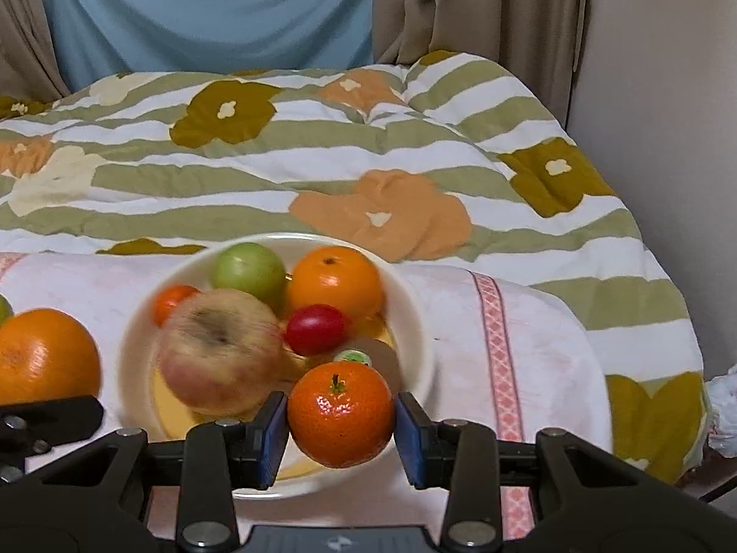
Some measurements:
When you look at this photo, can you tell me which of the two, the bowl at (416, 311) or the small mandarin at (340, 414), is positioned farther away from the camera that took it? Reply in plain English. Between the bowl at (416, 311) and the small mandarin at (340, 414), the greater distance from the camera belongs to the bowl.
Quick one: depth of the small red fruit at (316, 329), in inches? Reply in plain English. Along the camera's viewing axis, the small red fruit at (316, 329) is 10.0 inches out.
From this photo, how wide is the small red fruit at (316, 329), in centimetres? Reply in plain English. The true width of the small red fruit at (316, 329) is 3.5 centimetres.
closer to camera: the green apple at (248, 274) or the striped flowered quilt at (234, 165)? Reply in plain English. Comparing how far the green apple at (248, 274) and the striped flowered quilt at (234, 165) are from the camera, the nearer is the green apple.
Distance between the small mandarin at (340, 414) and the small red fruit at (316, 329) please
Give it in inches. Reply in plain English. The estimated distance from the small red fruit at (316, 329) to the small mandarin at (340, 414) is 5.1 inches.
